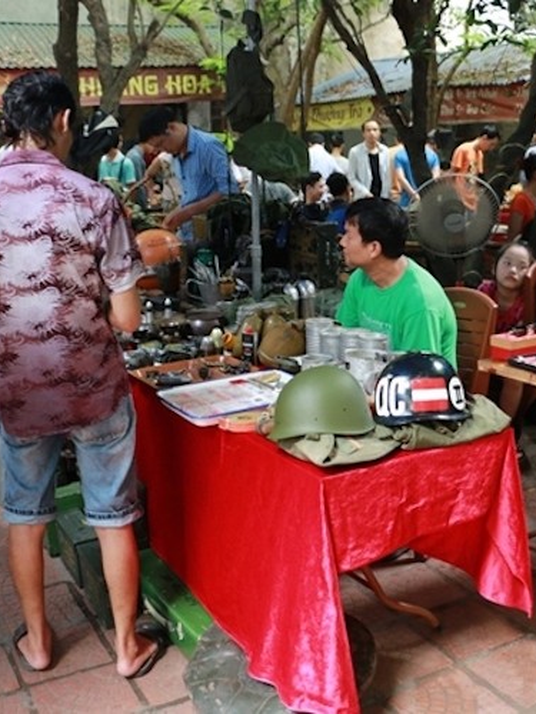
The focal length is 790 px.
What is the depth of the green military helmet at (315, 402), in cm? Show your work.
Edge pixels: (271, 417), (373, 418)
Real size: about 29.4 cm
Apparent size = sqrt((373 - 271)^2 + (418 - 417)^2) = 102 px
Distance from the camera = focal length * real size / apparent size = 790 * 29.4 / 102 = 227.7 cm
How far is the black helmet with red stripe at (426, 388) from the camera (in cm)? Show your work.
Edge pixels: (373, 392), (466, 392)
Real size: about 27.8 cm
Apparent size = 466 - 373 = 93 px
Distance from the camera = focal length * real size / apparent size = 790 * 27.8 / 93 = 236.2 cm
